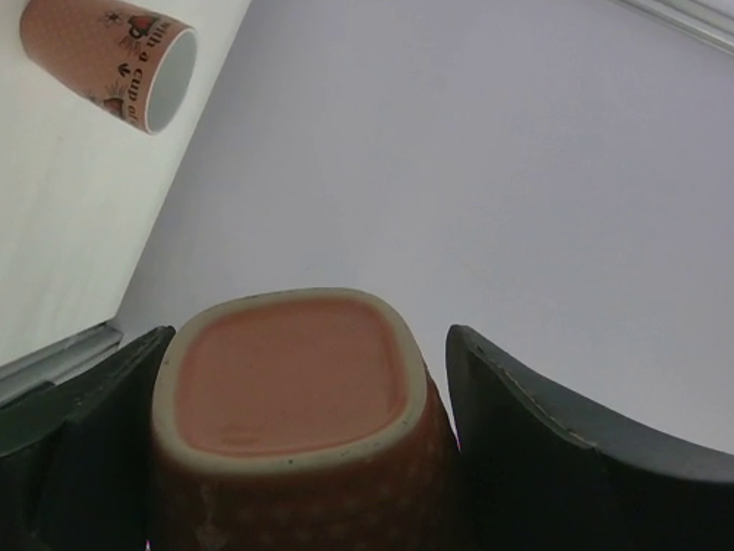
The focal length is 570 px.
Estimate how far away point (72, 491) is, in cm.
8.6
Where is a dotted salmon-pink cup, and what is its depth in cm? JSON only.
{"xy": [309, 491], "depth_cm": 9.1}
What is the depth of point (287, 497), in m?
0.090
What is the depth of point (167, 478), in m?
0.098
